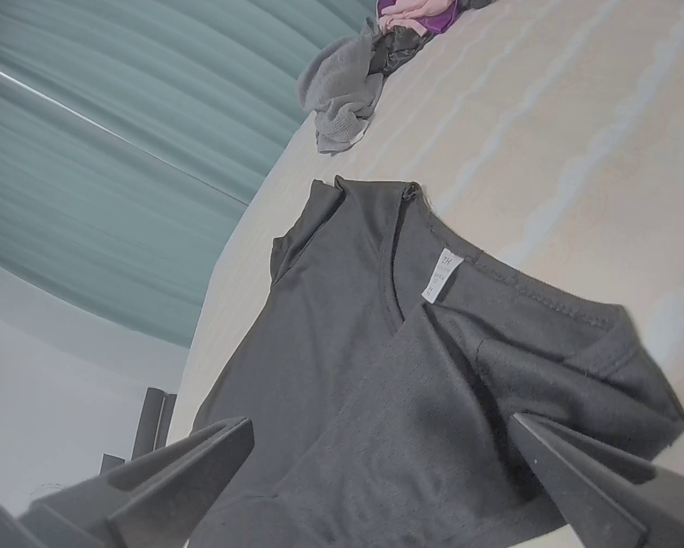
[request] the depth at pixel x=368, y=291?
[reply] 8.3 inches.
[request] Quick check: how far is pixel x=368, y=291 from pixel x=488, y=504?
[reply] 6.2 inches.
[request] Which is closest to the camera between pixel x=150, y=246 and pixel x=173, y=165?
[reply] Pixel x=173, y=165.
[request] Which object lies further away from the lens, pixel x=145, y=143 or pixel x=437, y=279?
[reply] Pixel x=145, y=143.
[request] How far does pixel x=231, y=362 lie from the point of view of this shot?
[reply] 16.8 inches.
